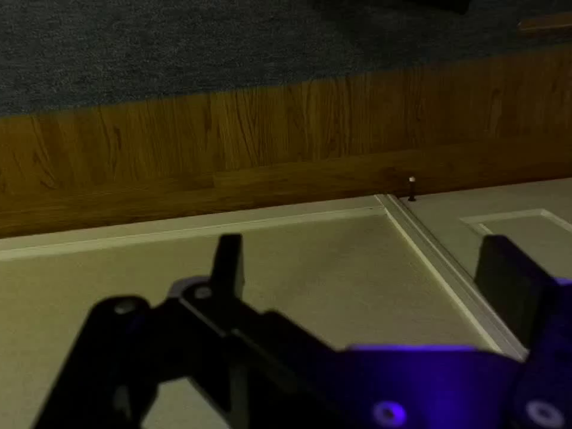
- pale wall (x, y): (314, 280)
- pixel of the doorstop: (412, 190)
